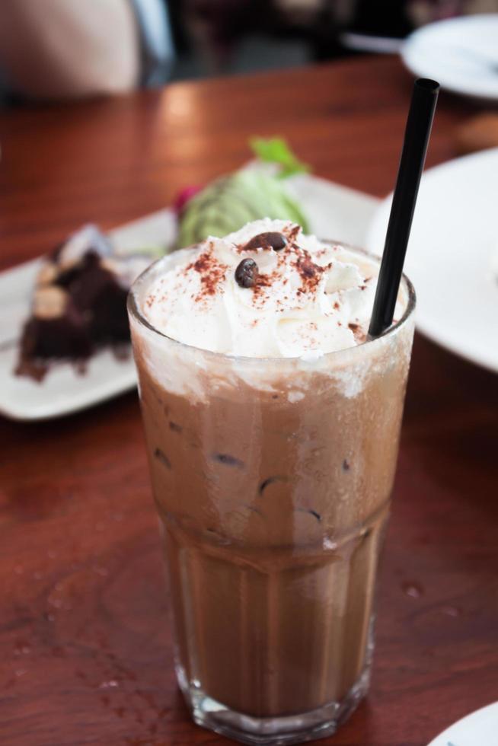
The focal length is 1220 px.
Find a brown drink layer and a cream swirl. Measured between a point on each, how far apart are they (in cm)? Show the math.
Brown drink layer: pixel (275, 517), depth ≈ 37.1 cm
Cream swirl: pixel (272, 298), depth ≈ 36.6 cm
Difference across the image ≈ 6.6 cm
Depth difference = 37.1 - 36.6 = 0.5 cm
Total distance = √(difference across the image² + depth difference²) = √(6.6² + 0.5²) = 6.6 cm
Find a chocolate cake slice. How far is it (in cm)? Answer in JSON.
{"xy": [78, 303], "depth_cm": 61.8}
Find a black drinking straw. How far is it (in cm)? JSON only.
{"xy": [403, 203], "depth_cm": 34.3}
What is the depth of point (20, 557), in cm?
46.7
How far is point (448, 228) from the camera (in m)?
0.62
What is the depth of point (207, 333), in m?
0.36
